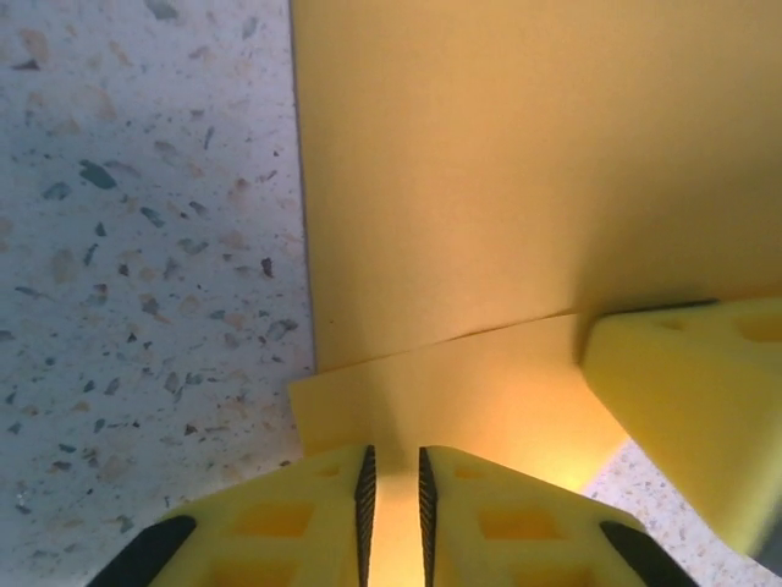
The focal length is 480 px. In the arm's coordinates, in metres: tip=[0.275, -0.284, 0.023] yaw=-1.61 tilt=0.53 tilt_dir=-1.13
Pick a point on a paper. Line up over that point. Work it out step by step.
Paper: at (489, 184)
Going straight down, the gripper lands at: (376, 444)
Error right in the image ≈ 0.024 m
Error up in the image ≈ 0.054 m
Image right, in the arm's axes = (cos(yaw), sin(yaw)) = (cos(-1.61), sin(-1.61)) = (-0.039, -0.999)
Image up, in the arm's axes = (-sin(yaw), cos(yaw)) = (0.999, -0.039)
Move = error right · image right + error up · image up = 0.024 · (-0.039, -0.999) + 0.054 · (0.999, -0.039) = (0.053, -0.026) m
New position = tip + move = (0.275, -0.284) + (0.053, -0.026) = (0.328, -0.310) m
Distance to move = √(0.053² + (-0.026)²) = 0.059 m
Lined up already (within 0.02 m)? 0.059 ≥ 0.02, so no
